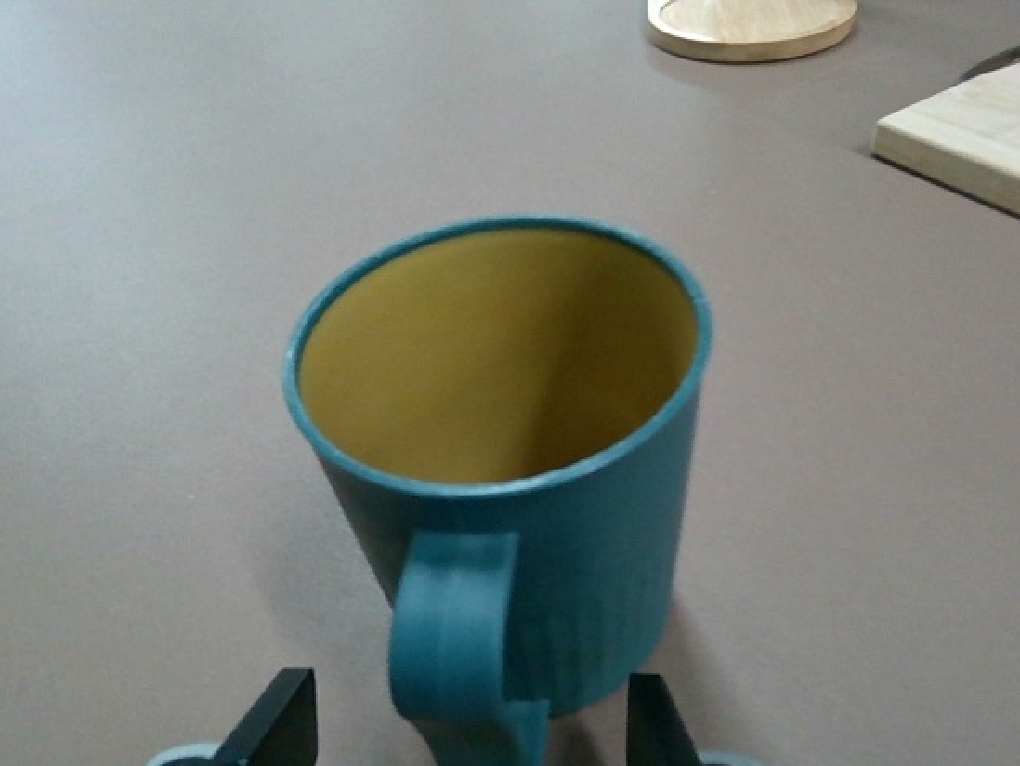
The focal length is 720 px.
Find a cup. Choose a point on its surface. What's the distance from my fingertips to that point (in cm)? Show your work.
Where the fingertips would meet: pixel (471, 726), depth ~ 16.4 cm
Cup: pixel (493, 382), depth ~ 18.9 cm
Forward = object depth - fingertip depth = 18.9 - 16.4 = 2.5 cm
Right of the fingertips ~ 0.4 cm
Down from the fingertips ~ -8.1 cm
Straight-line distance = sqrt(forward**2 + right**2 + down**2) = sqrt(2.5**2 + 0.4**2 + (-8.1)**2) = 8.5 cm
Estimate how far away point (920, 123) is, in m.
0.342
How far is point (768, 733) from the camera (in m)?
0.176
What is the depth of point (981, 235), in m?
0.306
